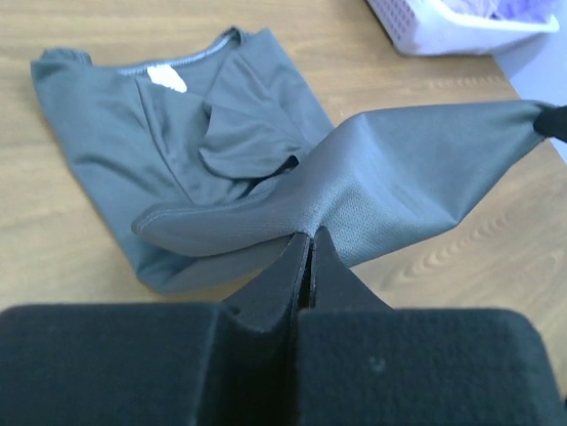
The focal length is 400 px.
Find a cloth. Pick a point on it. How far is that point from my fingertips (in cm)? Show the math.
Where the fingertips would meet: pixel (312, 235), depth ~ 14.9 cm
Cloth: pixel (221, 169), depth ~ 32.7 cm
Ahead = object depth - fingertip depth = 32.7 - 14.9 = 17.8 cm
Right of the fingertips ~ -8.2 cm
Down from the fingertips ~ -3.2 cm
Straight-line distance = sqrt(ahead**2 + right**2 + down**2) = sqrt(17.8**2 + (-8.2)**2 + (-3.2)**2) = 19.9 cm
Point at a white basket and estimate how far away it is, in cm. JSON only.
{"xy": [422, 26], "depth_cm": 51.8}
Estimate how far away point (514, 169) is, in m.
0.586
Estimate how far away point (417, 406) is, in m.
0.028
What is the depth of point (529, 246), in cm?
51.5
